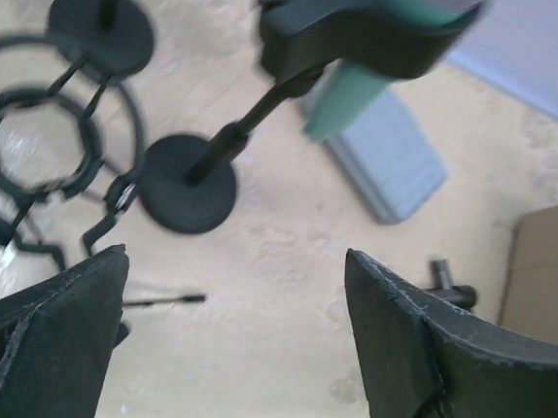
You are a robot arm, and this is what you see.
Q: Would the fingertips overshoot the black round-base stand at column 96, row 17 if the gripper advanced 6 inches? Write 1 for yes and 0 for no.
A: 0
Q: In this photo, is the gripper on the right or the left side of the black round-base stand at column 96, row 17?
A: Right.
